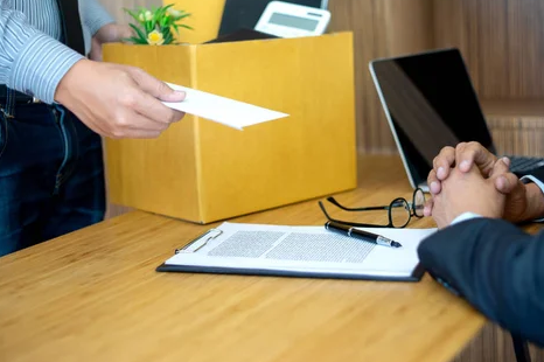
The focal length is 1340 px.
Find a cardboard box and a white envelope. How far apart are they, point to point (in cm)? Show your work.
Cardboard box: pixel (249, 154), depth ≈ 177.7 cm
White envelope: pixel (222, 109), depth ≈ 154.9 cm
Difference across the image ≈ 5.9 cm
Depth difference = 177.7 − 154.9 = 22.8 cm
Straight-line distance = √(difference across the image² + depth difference²) = √(5.9² + 22.8²) = 23.6 cm
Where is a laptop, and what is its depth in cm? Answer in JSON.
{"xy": [434, 109], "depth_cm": 196.6}
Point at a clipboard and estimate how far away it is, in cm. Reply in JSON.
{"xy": [301, 248], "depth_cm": 158.2}
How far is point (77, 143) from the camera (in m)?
1.856
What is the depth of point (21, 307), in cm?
146.6
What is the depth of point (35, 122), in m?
1.809
